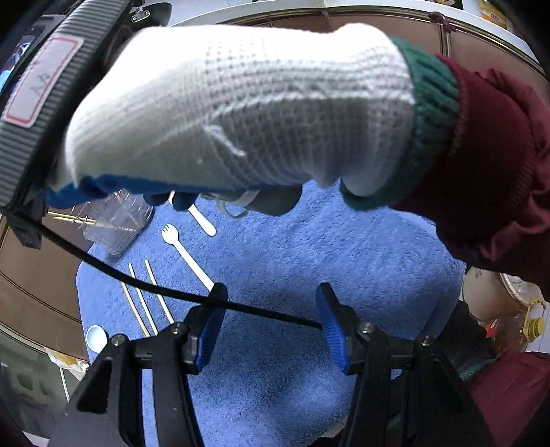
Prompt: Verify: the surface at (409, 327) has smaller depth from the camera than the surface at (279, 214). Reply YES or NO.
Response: NO

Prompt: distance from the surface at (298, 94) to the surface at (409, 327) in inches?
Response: ~9.1 inches

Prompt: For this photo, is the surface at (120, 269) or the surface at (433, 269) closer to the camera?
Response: the surface at (433, 269)

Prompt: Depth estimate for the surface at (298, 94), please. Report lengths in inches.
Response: ~1.3 inches

